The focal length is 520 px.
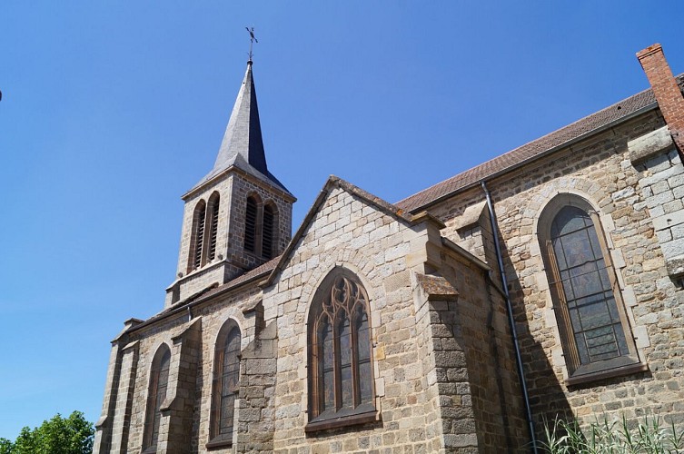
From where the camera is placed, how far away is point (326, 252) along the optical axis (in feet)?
33.9

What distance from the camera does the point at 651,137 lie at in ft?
30.7

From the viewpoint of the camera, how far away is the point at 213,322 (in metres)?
16.9

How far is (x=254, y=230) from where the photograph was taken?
2422 cm

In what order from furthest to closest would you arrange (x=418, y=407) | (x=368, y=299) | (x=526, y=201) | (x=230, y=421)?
(x=230, y=421)
(x=526, y=201)
(x=368, y=299)
(x=418, y=407)

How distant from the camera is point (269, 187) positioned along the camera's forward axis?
83.3 feet

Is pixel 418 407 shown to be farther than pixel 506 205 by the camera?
No

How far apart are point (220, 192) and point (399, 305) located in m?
17.1

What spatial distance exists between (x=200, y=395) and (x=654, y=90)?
14.7 m

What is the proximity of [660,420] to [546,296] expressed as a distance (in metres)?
2.79

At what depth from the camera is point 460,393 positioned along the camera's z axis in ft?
23.7

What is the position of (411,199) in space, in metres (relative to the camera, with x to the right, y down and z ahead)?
(2.17, -0.87, 16.45)

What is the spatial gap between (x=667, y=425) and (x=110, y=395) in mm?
17849

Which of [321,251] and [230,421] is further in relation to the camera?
[230,421]

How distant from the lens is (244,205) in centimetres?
2389

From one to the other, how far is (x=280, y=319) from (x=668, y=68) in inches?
414

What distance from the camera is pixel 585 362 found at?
9.44 m

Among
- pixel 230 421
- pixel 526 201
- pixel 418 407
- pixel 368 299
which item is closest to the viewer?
pixel 418 407

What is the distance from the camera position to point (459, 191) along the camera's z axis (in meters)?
12.3

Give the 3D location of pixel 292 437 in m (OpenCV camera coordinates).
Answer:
(-0.89, 3.74, 9.31)

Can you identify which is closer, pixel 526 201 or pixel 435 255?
pixel 435 255

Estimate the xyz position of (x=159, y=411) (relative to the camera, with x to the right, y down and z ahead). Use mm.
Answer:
(-6113, 6189, 17516)

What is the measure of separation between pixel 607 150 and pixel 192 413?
13349 millimetres
